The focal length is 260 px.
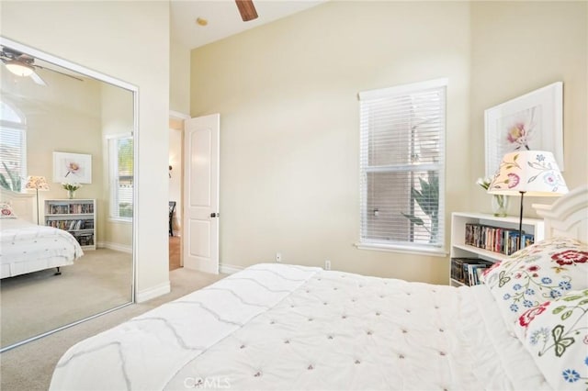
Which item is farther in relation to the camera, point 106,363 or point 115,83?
point 115,83

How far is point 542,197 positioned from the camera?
6.34ft

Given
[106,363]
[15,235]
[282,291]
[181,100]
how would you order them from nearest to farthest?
[106,363] < [282,291] < [15,235] < [181,100]

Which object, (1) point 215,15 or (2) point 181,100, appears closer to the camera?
(1) point 215,15

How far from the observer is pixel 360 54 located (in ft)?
9.81

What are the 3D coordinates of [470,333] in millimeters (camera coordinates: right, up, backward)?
(701, -548, -1044)

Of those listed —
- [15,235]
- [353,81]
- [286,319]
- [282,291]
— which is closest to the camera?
[286,319]

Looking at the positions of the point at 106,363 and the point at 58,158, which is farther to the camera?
the point at 58,158

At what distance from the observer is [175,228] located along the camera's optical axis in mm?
7395

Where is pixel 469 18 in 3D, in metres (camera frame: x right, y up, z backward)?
(1.67, 1.69, -2.52)

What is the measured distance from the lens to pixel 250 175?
12.1 feet

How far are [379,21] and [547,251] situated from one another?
9.10 feet

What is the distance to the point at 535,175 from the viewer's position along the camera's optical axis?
5.11ft

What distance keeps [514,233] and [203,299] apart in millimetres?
2206

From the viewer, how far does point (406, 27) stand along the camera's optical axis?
2.77 meters

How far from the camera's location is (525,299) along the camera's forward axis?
100cm

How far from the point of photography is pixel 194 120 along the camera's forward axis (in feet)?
13.0

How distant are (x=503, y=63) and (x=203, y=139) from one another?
11.6 feet

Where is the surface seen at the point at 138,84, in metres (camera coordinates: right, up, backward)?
(-1.64, 1.16, -2.77)

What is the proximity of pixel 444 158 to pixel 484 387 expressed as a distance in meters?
2.31

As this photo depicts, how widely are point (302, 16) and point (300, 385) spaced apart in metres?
3.79

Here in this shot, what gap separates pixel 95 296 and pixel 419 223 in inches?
131

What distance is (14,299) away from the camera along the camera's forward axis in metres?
2.05
